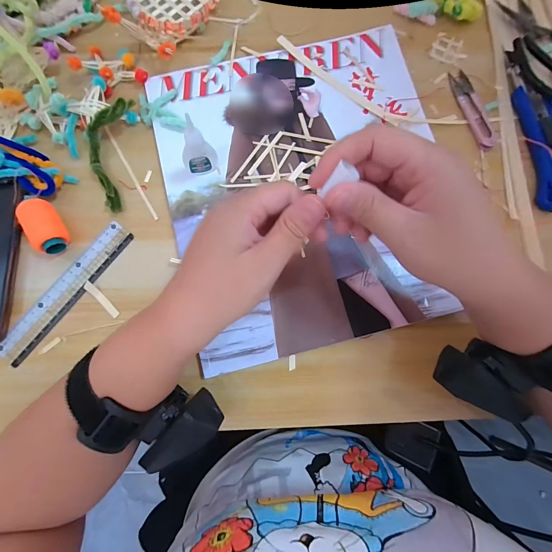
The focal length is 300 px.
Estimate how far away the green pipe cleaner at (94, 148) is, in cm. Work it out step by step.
Edge pixels: (123, 99), (111, 212)
Real span: about 11.4 cm
Span in pixels = sqrt((123 - 111)^2 + (212 - 99)^2) = 114 px
Depth = focal length * real span / span in pixels = 300 * 11.4 / 114 = 30.0 cm
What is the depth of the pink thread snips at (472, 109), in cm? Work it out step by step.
Edge pixels: (450, 73), (488, 149)
Real span: about 9.3 cm
Span in pixels = sqrt((488 - 450)^2 + (149 - 73)^2) = 85 px
Depth = focal length * real span / span in pixels = 300 * 9.3 / 85 = 32.8 cm
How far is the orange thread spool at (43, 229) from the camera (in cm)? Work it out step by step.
Edge pixels: (27, 198), (58, 253)
Real span: about 6.1 cm
Span in pixels = sqrt((58 - 27)^2 + (253 - 198)^2) = 63 px
Depth = focal length * real span / span in pixels = 300 * 6.1 / 63 = 29.0 cm
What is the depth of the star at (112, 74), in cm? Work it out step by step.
Edge pixels: (67, 60), (148, 77)
Real span: about 8.7 cm
Span in pixels = sqrt((148 - 67)^2 + (77 - 60)^2) = 83 px
Depth = focal length * real span / span in pixels = 300 * 8.7 / 83 = 31.4 cm
